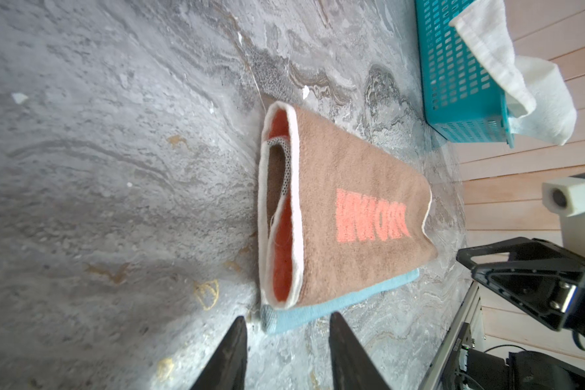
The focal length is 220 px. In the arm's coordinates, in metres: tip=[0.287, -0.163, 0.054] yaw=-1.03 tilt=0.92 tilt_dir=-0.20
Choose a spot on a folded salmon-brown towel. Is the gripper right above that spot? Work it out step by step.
Folded salmon-brown towel: at (354, 202)
Where the gripper would land: (237, 304)
Gap right in the image ≈ 0.085 m
Gap up in the image ≈ 0.061 m
Image right, in the arm's axes = (cos(yaw), sin(yaw)) = (cos(-1.03), sin(-1.03)) = (0.515, -0.857)
Image up, in the arm's axes = (-sin(yaw), cos(yaw)) = (0.857, 0.515)
Move = gap right × image right + gap up × image up = 0.085 × (0.515, -0.857) + 0.061 × (0.857, 0.515) = (0.096, -0.041) m
New position = tip + move = (0.287, -0.163) + (0.096, -0.041) = (0.383, -0.204) m
Distance to move = √(0.096² + (-0.041)²) = 0.104 m
Lined up (within 0.02 m)? 0.104 ≥ 0.02, so no
